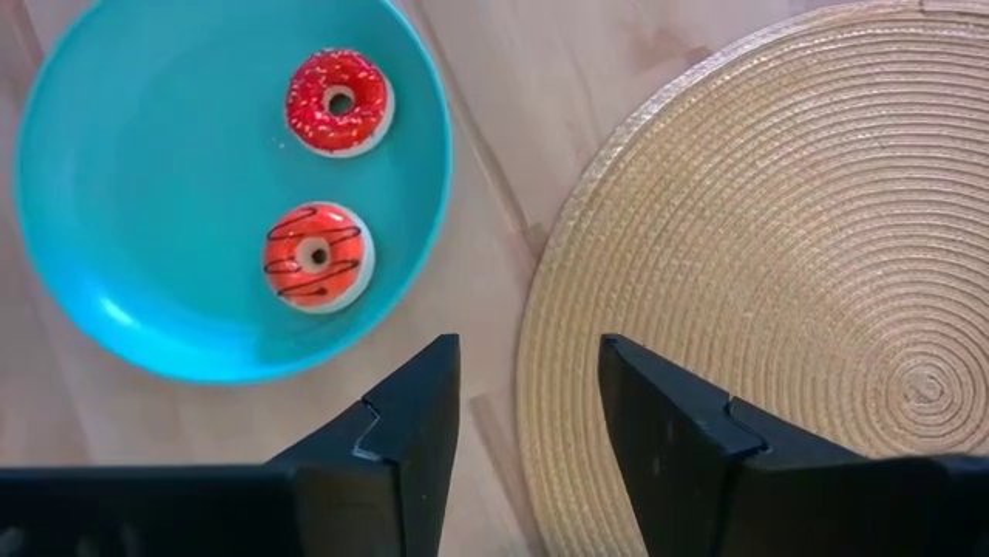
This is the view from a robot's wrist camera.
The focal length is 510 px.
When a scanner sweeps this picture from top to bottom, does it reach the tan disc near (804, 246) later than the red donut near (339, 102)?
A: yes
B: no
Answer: A
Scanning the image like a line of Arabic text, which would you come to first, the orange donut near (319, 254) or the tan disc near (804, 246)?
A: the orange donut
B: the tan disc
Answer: B
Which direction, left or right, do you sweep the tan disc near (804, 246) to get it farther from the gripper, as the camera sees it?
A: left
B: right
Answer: B
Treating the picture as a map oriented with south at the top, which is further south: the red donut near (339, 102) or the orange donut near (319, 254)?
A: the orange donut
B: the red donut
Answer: B
